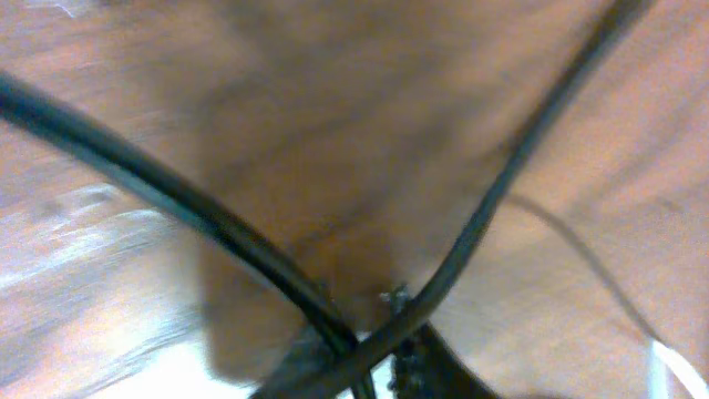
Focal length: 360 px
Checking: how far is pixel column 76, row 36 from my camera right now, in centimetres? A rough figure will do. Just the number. 9
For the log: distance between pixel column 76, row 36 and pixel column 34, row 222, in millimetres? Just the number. 47
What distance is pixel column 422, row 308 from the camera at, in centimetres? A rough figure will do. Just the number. 10
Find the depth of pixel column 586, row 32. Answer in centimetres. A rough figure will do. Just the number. 10
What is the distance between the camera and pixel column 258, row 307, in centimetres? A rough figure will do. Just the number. 10
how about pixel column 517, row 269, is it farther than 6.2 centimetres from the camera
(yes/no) Yes.
